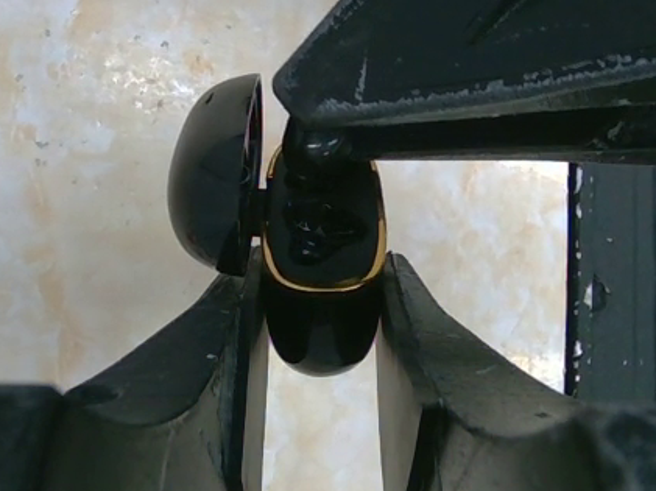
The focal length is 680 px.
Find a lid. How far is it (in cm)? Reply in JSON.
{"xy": [214, 172], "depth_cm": 11.3}
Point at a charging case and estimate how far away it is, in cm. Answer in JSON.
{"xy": [323, 254], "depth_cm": 11.7}
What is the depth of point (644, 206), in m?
0.383
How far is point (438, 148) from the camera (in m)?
0.130
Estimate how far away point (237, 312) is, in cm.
10.5
